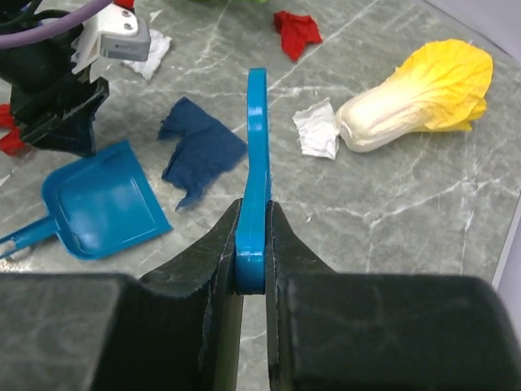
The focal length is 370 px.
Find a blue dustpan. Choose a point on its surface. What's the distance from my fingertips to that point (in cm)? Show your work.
Where the fingertips would meet: at (256, 208), depth ≈ 14.9 cm
Blue dustpan: at (105, 211), depth ≈ 44.3 cm
Ahead = object depth - fingertip depth = 44.3 - 14.9 = 29.4 cm
Right of the fingertips ≈ -19.3 cm
Down from the fingertips ≈ 4.0 cm
Straight-line distance = √(ahead² + right² + down²) = √(29.4² + (-19.3)² + 4.0²) = 35.4 cm
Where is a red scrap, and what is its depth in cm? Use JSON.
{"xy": [299, 30], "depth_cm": 56.1}
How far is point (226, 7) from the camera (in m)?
0.563
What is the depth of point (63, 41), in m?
0.340
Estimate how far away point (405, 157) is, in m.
0.537
